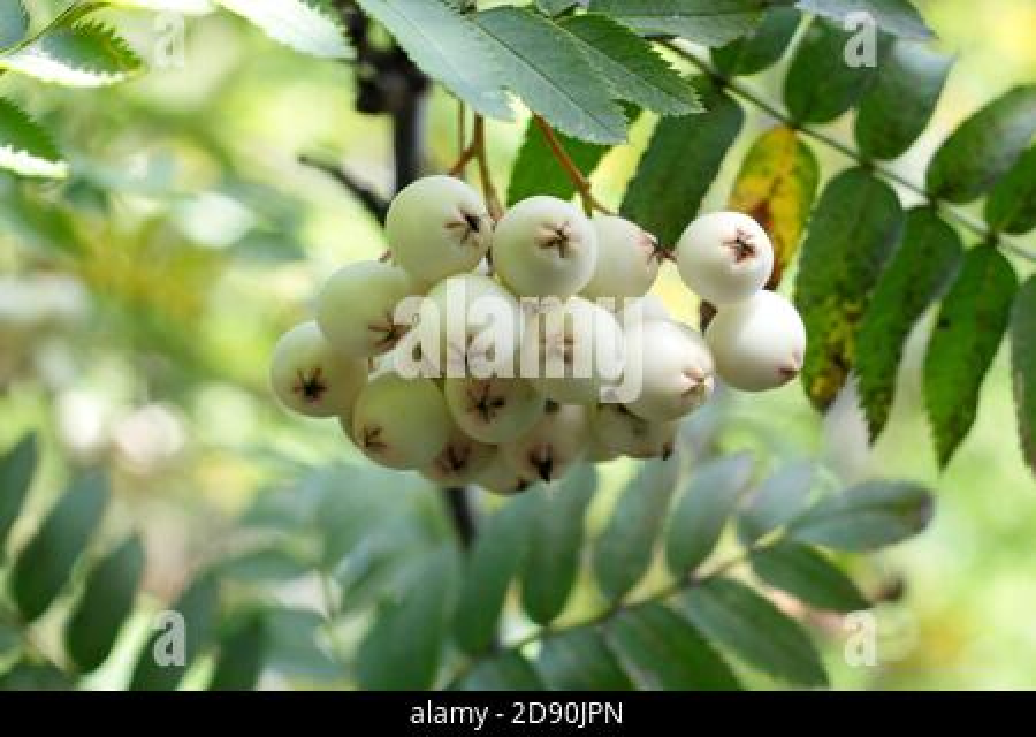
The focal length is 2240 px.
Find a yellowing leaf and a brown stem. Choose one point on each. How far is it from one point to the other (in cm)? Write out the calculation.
Yellowing leaf: at (779, 192), depth ≈ 22.7 cm
Brown stem: at (569, 169), depth ≈ 20.8 cm
Offset in the image plane ≈ 2.2 cm
Depth offset = 22.7 - 20.8 = 1.9 cm
Total distance = √(offset in the image plane² + depth offset²) = √(2.2² + 1.9²) = 2.9 cm
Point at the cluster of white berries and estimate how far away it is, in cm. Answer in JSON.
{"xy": [521, 353], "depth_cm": 19.4}
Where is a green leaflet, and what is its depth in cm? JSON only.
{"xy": [843, 275], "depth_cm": 22.4}
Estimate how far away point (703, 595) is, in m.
0.25
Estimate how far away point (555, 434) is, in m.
0.21
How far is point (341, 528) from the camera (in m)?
0.29
